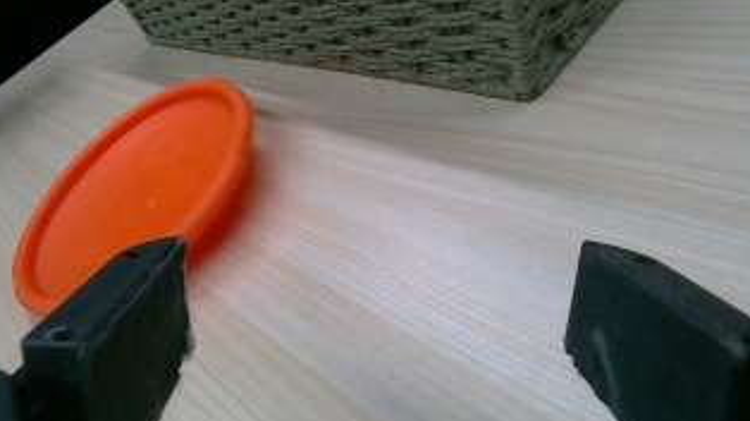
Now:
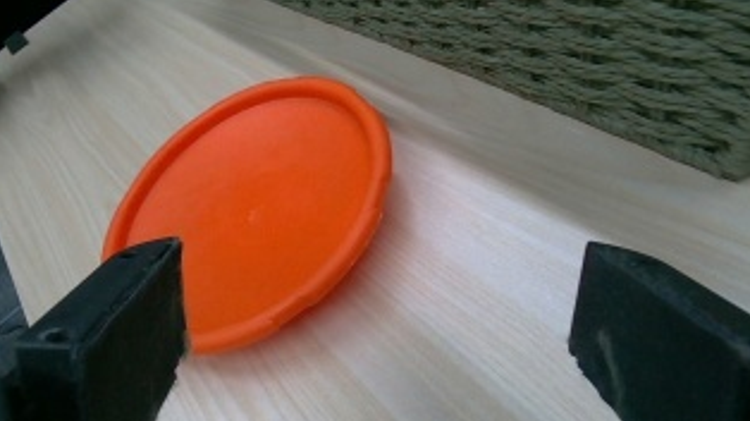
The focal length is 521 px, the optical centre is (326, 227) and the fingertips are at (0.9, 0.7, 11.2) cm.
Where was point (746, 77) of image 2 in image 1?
[495, 3]
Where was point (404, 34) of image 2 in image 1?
[281, 46]
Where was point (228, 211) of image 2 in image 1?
[130, 205]
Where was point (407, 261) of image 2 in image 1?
[276, 211]
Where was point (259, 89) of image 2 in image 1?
[151, 101]
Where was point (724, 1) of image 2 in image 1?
out of view
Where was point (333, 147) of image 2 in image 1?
[212, 131]
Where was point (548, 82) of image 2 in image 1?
[384, 54]
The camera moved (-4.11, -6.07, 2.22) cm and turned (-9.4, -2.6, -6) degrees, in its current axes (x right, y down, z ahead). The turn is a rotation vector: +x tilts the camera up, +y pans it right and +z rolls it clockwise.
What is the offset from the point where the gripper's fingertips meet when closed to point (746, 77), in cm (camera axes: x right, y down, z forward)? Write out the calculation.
Match in image 1: (495, 3)
Lens distortion: small
Without the rotation = (495, 3) rotated by (9.4, 2.6, 6) degrees = (568, -89)
Parallax in x = 568 - 746 = -178 px
Pixels from centre = 568 - 326 = 242 px
Depth = (focal length * move right - pixels from centre * move ahead) / parallax = (521 * (-4.11) - 242 * 2.22) / (-178) = (-2141.31 - 537.24) / (-178) = -2678.55 / (-178) = 15.0 cm
Right of the camera = (x - centre x) * depth / focal length = (746 - 326) * 15.0 / 521 = 12.1 cm
Down from the camera = (y - centre y) * depth / focal length = (77 - 227) * 15.0 / 521 = -4.3 cm
Offset = (right, down, depth) - fingertips = (12.1, -4.3, 15.0) - (0.9, 0.7, 11.2) = (11.2, -5.0, 3.8) cm
Between the fingers? no
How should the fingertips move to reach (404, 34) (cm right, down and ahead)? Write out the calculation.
Match in image 1: (281, 46)
Lens distortion: small
Without the rotation = (281, 46) rotated by (9.4, 2.6, 6) degrees = (327, -59)
Parallax in y = -59 - 34 = -93 px
Pixels from centre = -59 - 227 = -286 px
Depth = (focal length * move down - pixels from centre * move ahead) / parallax = (521 * (-6.07) - (-286) * 2.22) / (-93) = (-3162.47 - (-634.92)) / (-93) = -2527.55 / (-93) = 27.2 cm
Right of the camera = (x - centre x) * depth / focal length = (404 - 326) * 27.2 / 521 = 4.1 cm
Down from the camera = (y - centre y) * depth / focal length = (34 - 227) * 27.2 / 521 = -10.1 cm
Offset = (right, down, depth) - fingertips = (4.1, -10.1, 27.2) - (0.9, 0.7, 11.2) = (3.2, -10.8, 16.0) cm
Between the fingers? no
